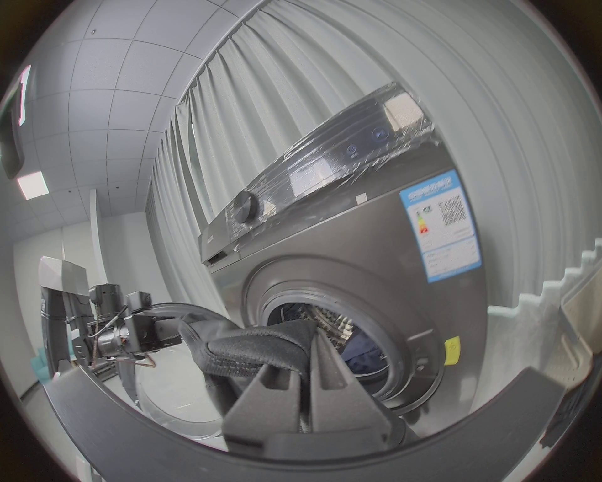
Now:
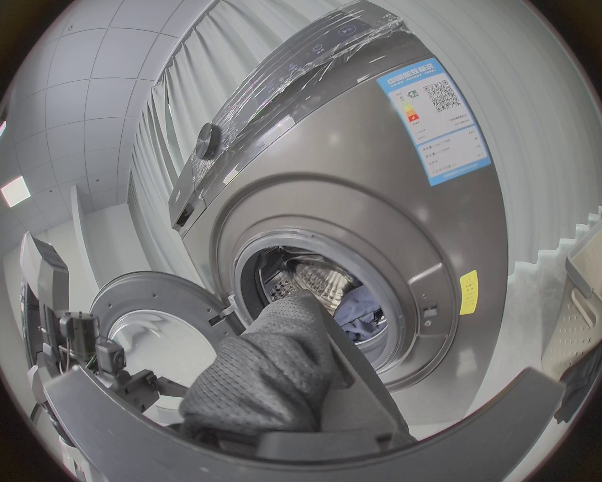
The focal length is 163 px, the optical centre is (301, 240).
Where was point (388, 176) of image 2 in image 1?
[397, 272]
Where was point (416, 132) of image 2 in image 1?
[424, 243]
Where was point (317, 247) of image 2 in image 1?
[337, 308]
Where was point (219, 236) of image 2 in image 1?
[250, 283]
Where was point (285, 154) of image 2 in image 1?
[317, 240]
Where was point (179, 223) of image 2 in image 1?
[210, 261]
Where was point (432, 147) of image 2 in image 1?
[435, 254]
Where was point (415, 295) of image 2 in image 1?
[411, 349]
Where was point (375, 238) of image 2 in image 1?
[383, 309]
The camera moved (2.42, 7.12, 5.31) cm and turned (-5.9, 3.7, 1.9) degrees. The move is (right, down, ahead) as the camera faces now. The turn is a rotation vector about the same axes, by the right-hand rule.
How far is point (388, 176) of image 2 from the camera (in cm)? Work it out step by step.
Match in image 1: (397, 272)
Lens distortion: too large to triangulate
Estimated depth: about 12.8 cm
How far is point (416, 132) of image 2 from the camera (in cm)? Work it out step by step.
Match in image 1: (424, 243)
Lens distortion: too large to triangulate
Estimated depth: about 10.2 cm
